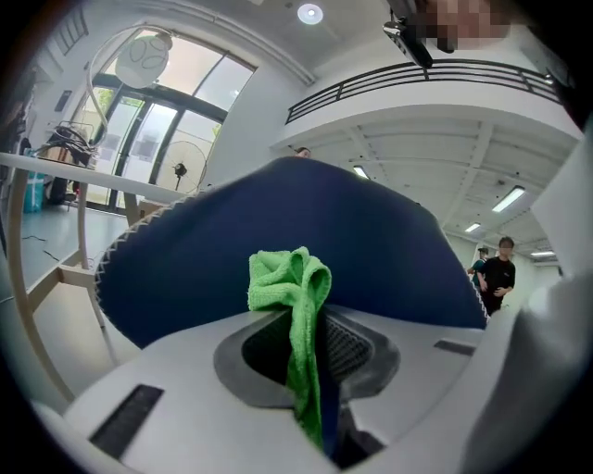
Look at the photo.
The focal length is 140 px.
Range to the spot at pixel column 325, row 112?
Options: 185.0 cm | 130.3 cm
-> 185.0 cm
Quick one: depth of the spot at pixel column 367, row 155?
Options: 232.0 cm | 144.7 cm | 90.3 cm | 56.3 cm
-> 232.0 cm
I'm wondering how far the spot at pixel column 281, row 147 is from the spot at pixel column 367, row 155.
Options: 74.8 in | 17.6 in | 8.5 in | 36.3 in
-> 74.8 in
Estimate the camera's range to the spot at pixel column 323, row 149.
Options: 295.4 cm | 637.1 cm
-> 295.4 cm
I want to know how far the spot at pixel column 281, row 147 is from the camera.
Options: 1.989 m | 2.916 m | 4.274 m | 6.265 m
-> 2.916 m
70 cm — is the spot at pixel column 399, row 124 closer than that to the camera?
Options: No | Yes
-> No
